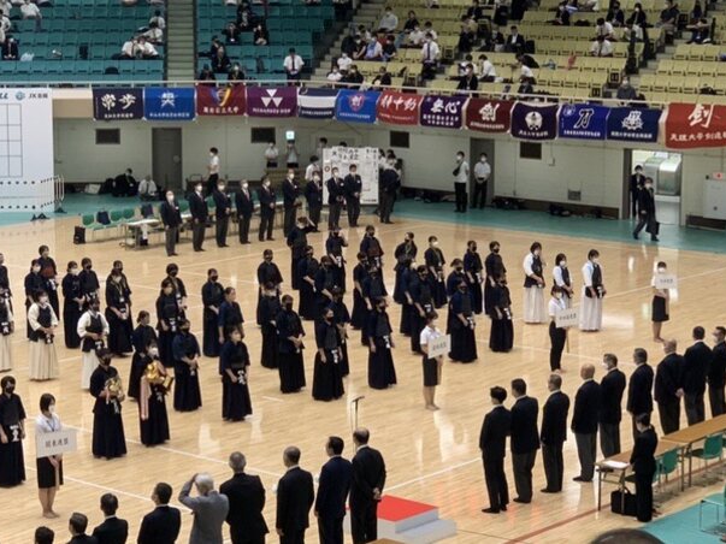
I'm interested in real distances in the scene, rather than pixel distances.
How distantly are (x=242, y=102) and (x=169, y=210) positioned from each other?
8236mm

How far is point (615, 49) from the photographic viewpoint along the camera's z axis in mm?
41802

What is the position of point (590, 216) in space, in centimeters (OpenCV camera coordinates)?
(606, -149, 4219)

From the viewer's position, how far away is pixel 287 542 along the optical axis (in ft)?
51.8

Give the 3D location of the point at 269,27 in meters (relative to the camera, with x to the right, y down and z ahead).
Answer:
(-2.81, -7.33, 47.13)

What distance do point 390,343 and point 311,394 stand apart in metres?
1.45

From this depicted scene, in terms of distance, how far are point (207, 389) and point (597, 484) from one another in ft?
24.4

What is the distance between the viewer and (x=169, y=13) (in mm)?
47757

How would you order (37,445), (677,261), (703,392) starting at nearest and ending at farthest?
(37,445), (703,392), (677,261)

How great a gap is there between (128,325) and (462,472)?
8.31 metres

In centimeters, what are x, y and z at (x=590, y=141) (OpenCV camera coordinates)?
(588, -338, 4094)

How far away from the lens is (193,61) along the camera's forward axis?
1806 inches

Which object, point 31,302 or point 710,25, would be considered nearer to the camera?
point 31,302

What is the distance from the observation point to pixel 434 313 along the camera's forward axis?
2404 cm

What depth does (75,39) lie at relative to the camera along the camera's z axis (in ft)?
149

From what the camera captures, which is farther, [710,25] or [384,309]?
[710,25]

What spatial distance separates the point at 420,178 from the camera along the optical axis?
45.4 m

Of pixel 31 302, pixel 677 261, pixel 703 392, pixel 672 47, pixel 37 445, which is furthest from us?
pixel 672 47

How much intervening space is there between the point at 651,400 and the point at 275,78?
26.6 meters

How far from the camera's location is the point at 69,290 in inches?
1057

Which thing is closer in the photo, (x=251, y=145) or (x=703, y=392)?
(x=703, y=392)

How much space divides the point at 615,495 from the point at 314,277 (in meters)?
10.7

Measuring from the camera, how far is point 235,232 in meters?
39.4
